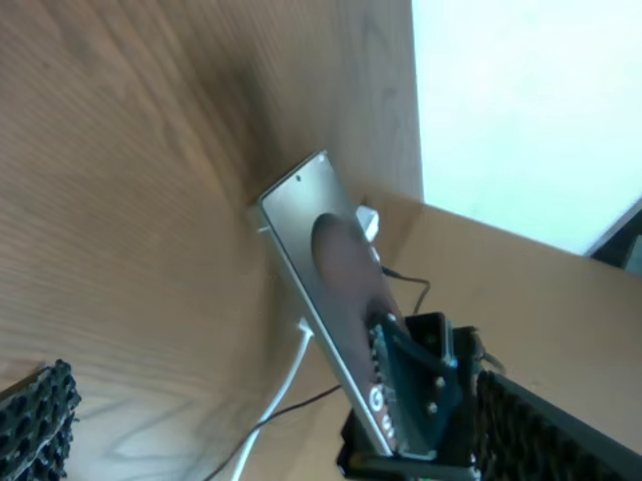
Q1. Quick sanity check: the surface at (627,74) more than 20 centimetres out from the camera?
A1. Yes

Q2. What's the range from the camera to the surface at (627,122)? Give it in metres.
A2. That's 0.592 metres.

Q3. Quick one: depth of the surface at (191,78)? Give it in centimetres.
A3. Estimated at 27.2 centimetres.

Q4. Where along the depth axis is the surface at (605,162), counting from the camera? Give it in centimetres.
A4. Close to 68.1 centimetres.

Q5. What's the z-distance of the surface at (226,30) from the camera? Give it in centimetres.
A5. Looks like 28.3 centimetres.

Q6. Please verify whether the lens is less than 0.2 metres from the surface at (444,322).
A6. No

